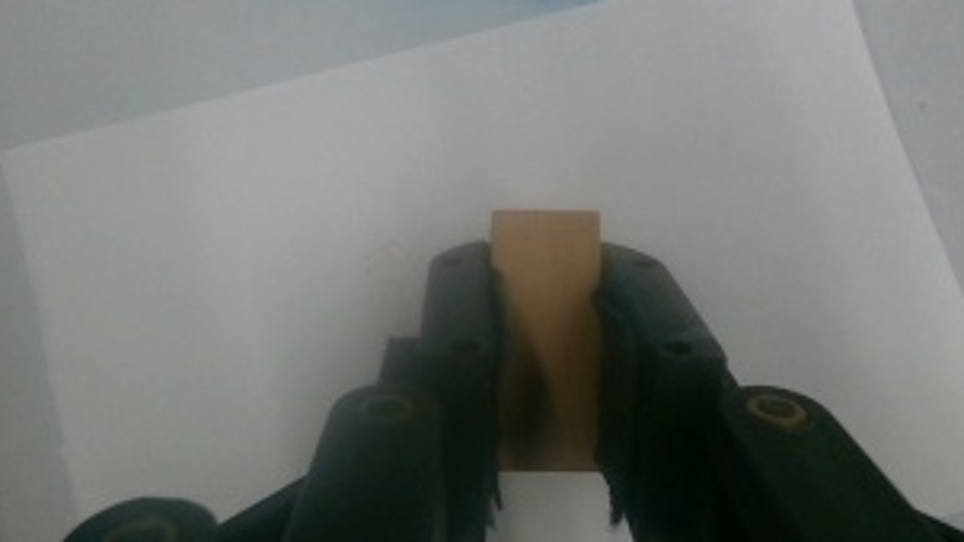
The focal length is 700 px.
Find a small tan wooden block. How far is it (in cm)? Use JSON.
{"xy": [544, 243], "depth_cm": 9.6}
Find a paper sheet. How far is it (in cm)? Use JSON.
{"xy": [237, 221], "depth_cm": 11.4}
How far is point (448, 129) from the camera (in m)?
0.119
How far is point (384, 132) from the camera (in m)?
0.118
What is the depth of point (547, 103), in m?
0.121
